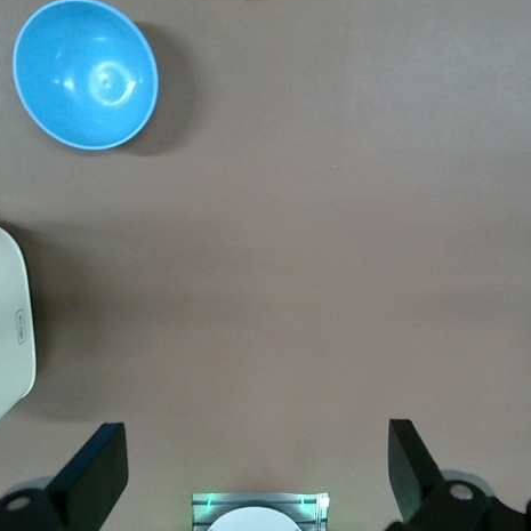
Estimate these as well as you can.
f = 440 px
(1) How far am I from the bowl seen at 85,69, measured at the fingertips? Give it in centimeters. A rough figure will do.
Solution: Around 44 centimeters, I'd say.
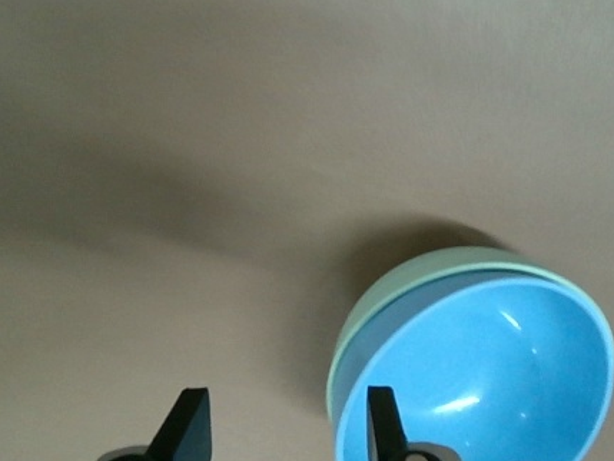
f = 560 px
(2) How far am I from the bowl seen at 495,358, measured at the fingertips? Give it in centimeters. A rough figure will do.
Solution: Around 17 centimeters, I'd say.
